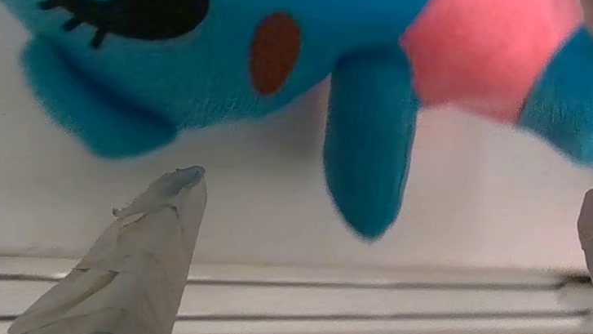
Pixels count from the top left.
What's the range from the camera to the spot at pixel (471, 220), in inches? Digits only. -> 8
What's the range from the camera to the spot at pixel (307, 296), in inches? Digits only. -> 25
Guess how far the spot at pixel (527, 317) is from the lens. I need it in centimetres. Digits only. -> 75
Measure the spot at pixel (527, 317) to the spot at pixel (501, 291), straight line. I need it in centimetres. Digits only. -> 6
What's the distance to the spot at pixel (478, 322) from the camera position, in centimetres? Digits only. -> 72
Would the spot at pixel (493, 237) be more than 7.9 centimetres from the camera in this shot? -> yep
